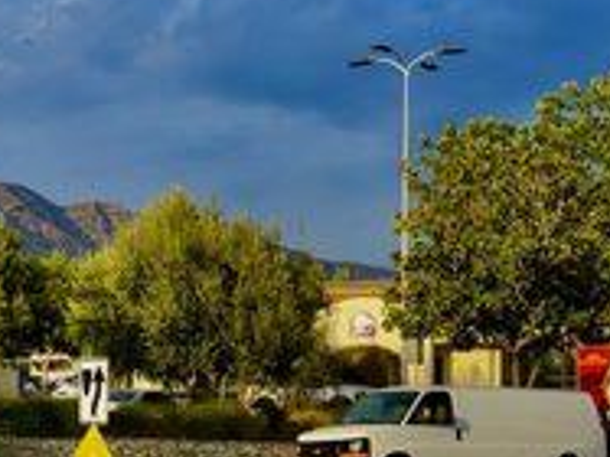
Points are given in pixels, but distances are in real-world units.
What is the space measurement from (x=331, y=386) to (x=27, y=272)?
61.3 ft

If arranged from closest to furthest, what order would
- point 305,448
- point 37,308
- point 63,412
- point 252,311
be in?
point 305,448 < point 63,412 < point 252,311 < point 37,308

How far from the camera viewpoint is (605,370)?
34.8 metres

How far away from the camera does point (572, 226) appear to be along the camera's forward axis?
43.4 metres

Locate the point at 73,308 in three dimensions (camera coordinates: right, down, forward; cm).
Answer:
(-574, 198, 5327)

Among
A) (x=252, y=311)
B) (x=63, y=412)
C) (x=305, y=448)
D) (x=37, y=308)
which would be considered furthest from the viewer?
(x=37, y=308)

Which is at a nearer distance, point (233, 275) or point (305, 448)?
point (305, 448)

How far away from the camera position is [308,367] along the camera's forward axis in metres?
46.4

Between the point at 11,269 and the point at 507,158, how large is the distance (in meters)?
33.6

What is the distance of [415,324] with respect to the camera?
4433 centimetres

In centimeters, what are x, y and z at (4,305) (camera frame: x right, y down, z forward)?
(-1011, 258, 7224)

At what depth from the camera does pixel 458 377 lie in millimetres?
80455

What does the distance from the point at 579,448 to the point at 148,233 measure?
57.2 ft

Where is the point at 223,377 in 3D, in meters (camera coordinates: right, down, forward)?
(-1.76, 3.21, 46.69)

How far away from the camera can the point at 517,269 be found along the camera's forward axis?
42.6m

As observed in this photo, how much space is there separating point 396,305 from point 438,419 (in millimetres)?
16064

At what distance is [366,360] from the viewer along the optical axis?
78.3m

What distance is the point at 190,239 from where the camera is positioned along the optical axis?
47.2m

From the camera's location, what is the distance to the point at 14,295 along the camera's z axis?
73.6m

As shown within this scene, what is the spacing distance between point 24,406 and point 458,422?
9.35m

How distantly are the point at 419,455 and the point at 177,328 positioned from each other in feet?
53.8

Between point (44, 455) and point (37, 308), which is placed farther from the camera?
point (37, 308)

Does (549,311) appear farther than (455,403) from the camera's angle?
Yes
